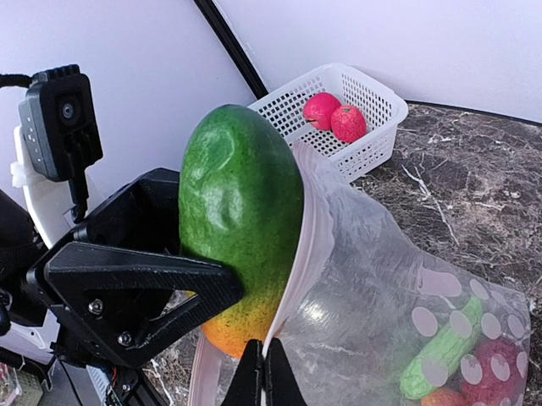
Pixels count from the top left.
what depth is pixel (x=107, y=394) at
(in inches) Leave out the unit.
16.3
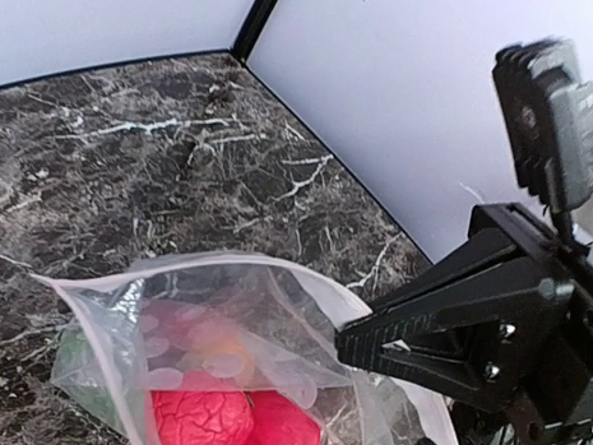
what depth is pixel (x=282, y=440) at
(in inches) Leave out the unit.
10.3
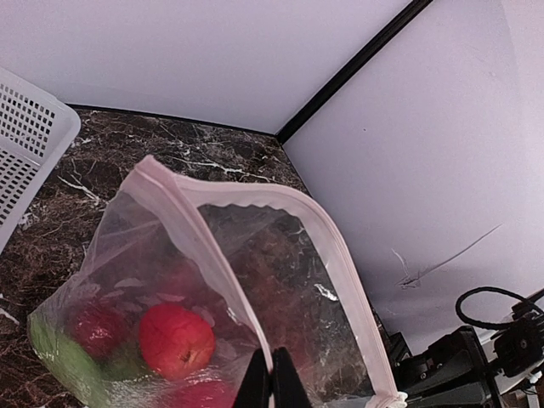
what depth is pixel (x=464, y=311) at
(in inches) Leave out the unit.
23.7
